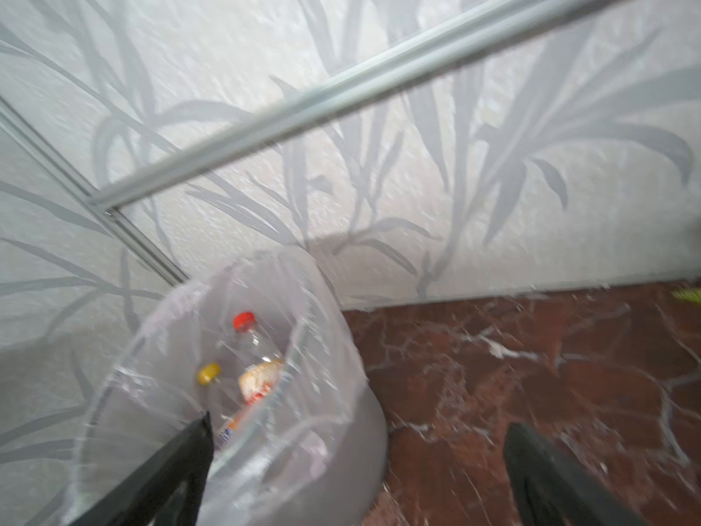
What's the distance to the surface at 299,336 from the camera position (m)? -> Approx. 0.243 metres
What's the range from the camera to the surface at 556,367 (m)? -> Approx. 0.403 metres
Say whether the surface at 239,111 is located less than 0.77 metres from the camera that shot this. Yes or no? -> Yes
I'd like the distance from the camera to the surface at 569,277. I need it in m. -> Approx. 0.480 metres
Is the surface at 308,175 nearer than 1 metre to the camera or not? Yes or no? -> Yes
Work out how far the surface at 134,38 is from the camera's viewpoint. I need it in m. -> Approx. 0.407 metres
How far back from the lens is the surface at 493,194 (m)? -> Approx. 0.431 metres
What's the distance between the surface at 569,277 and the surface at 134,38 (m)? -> Approx. 0.725 metres
